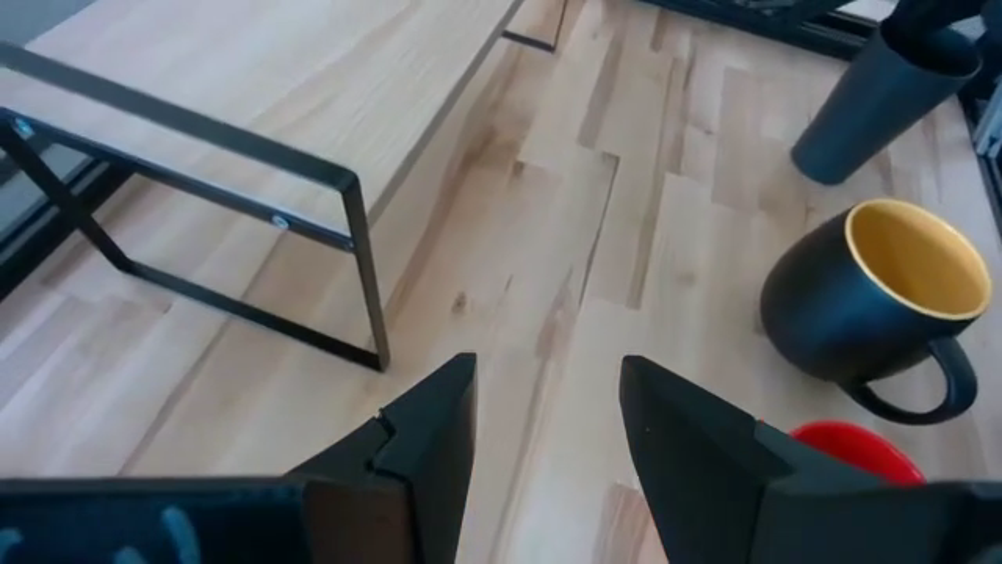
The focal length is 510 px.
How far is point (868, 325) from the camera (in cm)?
29.6
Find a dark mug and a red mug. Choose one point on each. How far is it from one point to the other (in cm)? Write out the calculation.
Dark mug: pixel (879, 287), depth ≈ 28.3 cm
Red mug: pixel (850, 444), depth ≈ 25.8 cm
Difference across the image ≈ 8.7 cm
Depth difference = 28.3 - 25.8 = 2.5 cm
Straight-line distance = sqrt(difference across the image^2 + depth difference^2) = sqrt(8.7^2 + 2.5^2) = 9.1 cm
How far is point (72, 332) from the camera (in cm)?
32.3
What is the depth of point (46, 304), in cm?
33.0
